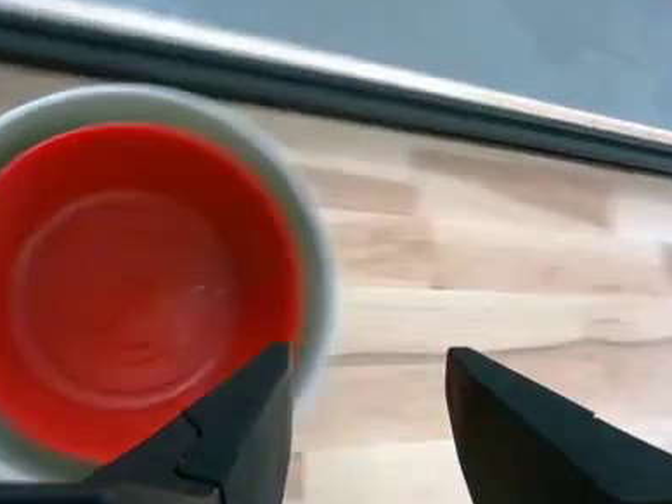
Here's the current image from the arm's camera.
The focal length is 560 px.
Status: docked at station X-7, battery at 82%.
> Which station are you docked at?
I'm docked at station X-7.
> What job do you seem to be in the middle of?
Stacking or unstacking bowls
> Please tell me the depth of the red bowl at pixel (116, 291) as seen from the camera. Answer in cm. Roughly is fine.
I'd say 25cm.
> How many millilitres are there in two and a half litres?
There are 2,500 millilitres in two and a half litres.
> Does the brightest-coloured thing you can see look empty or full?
Empty
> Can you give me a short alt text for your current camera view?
Red bowl nested in a pale bowl on a wooden surface
